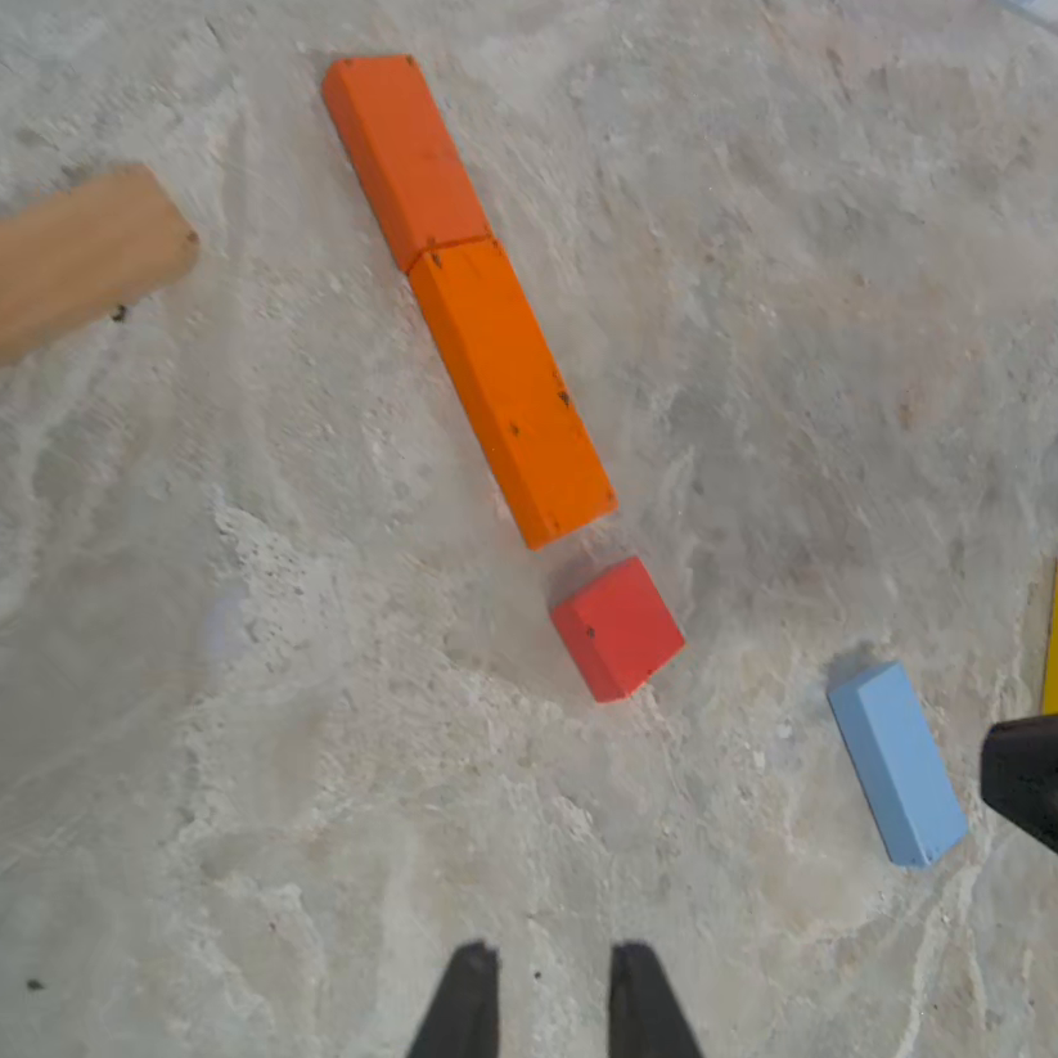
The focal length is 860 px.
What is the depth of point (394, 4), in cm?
29.4
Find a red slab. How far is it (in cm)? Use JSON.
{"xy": [621, 638], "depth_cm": 25.3}
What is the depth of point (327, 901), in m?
0.206
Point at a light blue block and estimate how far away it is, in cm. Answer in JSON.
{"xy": [878, 712], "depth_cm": 30.3}
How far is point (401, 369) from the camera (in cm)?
25.6
